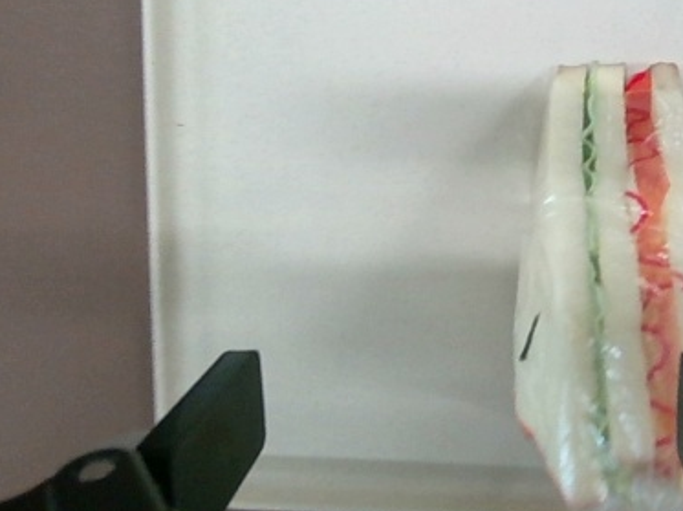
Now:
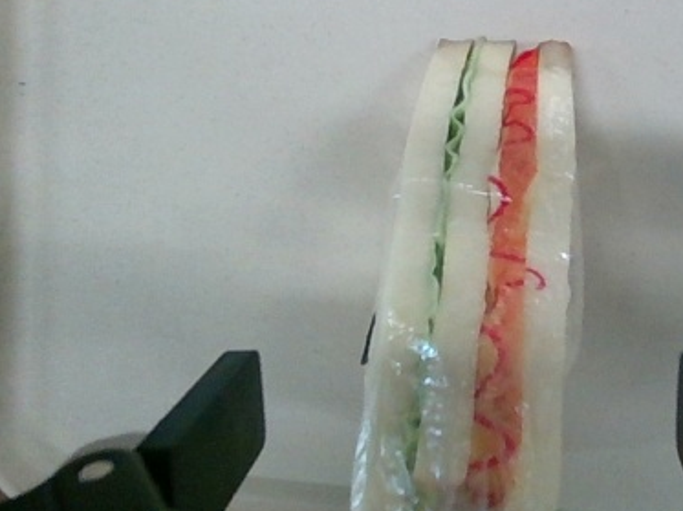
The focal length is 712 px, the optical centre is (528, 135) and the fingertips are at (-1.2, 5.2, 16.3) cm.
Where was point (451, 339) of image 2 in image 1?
[619, 337]
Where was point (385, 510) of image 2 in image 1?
[592, 484]
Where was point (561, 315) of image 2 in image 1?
out of view
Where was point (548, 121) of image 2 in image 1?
[670, 139]
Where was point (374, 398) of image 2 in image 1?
[566, 392]
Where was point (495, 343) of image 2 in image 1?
[658, 338]
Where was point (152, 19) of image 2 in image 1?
[296, 60]
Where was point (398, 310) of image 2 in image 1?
[572, 315]
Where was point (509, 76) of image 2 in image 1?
[626, 96]
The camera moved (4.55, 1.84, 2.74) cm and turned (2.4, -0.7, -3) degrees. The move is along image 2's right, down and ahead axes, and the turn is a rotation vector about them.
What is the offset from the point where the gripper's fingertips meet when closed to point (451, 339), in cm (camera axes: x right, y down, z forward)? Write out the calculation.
In image 1: (619, 337)
Lens distortion: small
With the camera's turn undone = (619, 337) rotated by (-2.4, 0.7, 3) degrees = (617, 375)
Shift in x = 617 - 451 = 166 px
Pixels from centre = 617 - 528 = 89 px
Depth = (focal length * move right - pixels from centre * move ahead) / shift = (712 * 4.55 - 89 * 2.74) / 166 = (3239.6 - 243.86) / 166 = 2995.74 / 166 = 18.0 cm
Right of the camera = (x - centre x) * depth / focal length = (451 - 528) * 18.0 / 712 = -1.9 cm
Down from the camera = (y - centre y) * depth / focal length = (339 - 135) * 18.0 / 712 = 5.2 cm
Offset = (right, down, depth) - fingertips = (-1.9, 5.2, 18.0) - (-1.2, 5.2, 16.3) = (-0.7, 0.0, 1.7) cm
Between the fingers? no
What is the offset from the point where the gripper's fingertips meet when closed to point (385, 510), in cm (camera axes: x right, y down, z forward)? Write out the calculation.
In image 1: (592, 484)
Lens distortion: small
With the camera's turn undone = (592, 484) rotated by (-2.4, 0.7, 3) degrees = (583, 525)
Shift in x = 583 - 385 = 198 px
Pixels from centre = 583 - 528 = 55 px
Depth = (focal length * move right - pixels from centre * move ahead) / shift = (712 * 4.55 - 55 * 2.74) / 198 = (3239.6 - 150.7) / 198 = 3088.9 / 198 = 15.6 cm
Right of the camera = (x - centre x) * depth / focal length = (385 - 528) * 15.6 / 712 = -3.1 cm
Down from the camera = (y - centre y) * depth / focal length = (510 - 135) * 15.6 / 712 = 8.2 cm
Offset = (right, down, depth) - fingertips = (-3.1, 8.2, 15.6) - (-1.2, 5.2, 16.3) = (-1.9, 3.0, -0.7) cm
Between the fingers? no
